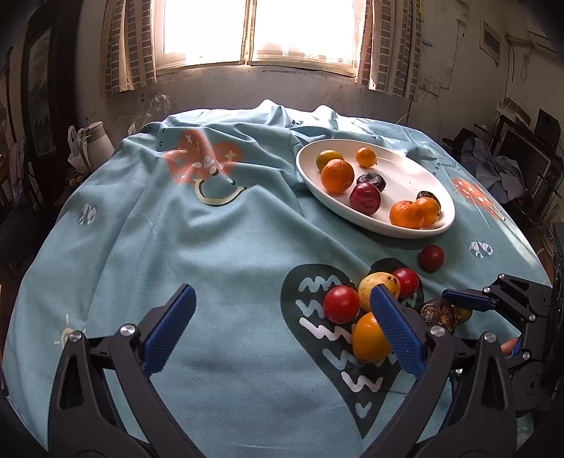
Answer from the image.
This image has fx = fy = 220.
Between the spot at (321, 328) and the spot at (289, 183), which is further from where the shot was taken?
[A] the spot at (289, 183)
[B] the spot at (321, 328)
[A] the spot at (289, 183)
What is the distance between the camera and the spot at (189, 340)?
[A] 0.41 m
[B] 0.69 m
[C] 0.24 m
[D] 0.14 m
[D] 0.14 m
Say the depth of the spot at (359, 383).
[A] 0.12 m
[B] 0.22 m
[A] 0.12 m
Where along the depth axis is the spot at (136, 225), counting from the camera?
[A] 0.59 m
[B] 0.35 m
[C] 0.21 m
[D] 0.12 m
[C] 0.21 m
